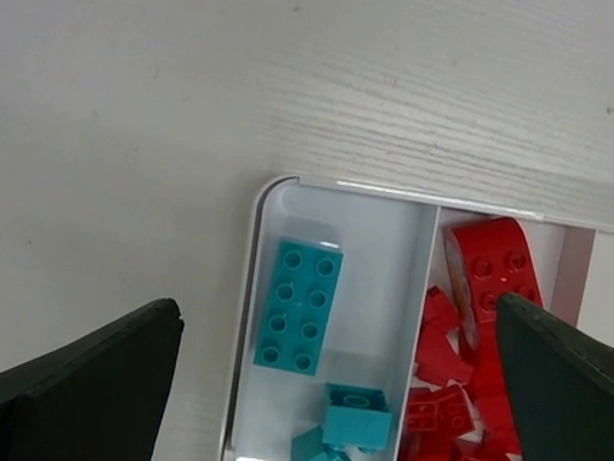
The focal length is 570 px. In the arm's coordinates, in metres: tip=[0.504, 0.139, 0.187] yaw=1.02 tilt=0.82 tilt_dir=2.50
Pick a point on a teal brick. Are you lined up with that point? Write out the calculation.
Teal brick: pixel (307, 268)
Spot straight below the gripper: (324, 262)
Error right in the image ≈ -0.009 m
Error up in the image ≈ -0.003 m
Image right, in the arm's axes = (cos(yaw), sin(yaw)) = (cos(1.02), sin(1.02)) = (0.523, 0.852)
Image up, in the arm's axes = (-sin(yaw), cos(yaw)) = (-0.852, 0.523)
Move = error right × image right + error up × image up = -0.009 × (0.523, 0.852) + (-0.003) × (-0.852, 0.523) = (-0.002, -0.009) m
Target = tip + move = (0.504, 0.139) + (-0.002, -0.009) = (0.502, 0.130) m
Distance to move = √((-0.002)² + (-0.009)²) = 0.009 m
Lined up (within 0.02 m)? 0.009 < 0.02, so yes
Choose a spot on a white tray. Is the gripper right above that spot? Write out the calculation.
White tray: pixel (593, 271)
Spot straight below the gripper: (324, 262)
Error right in the image ≈ 0.149 m
Error up in the image ≈ -0.011 m
Image right, in the arm's axes = (cos(yaw), sin(yaw)) = (cos(1.02), sin(1.02)) = (0.523, 0.852)
Image up, in the arm's axes = (-sin(yaw), cos(yaw)) = (-0.852, 0.523)
Move = error right × image right + error up × image up = 0.149 × (0.523, 0.852) + (-0.011) × (-0.852, 0.523) = (0.087, 0.121) m
Target = tip + move = (0.504, 0.139) + (0.087, 0.121) = (0.591, 0.260) m
Distance to move = √(0.087² + 0.121²) = 0.149 m
Lined up (within 0.02 m)? 0.149 ≥ 0.02, so no
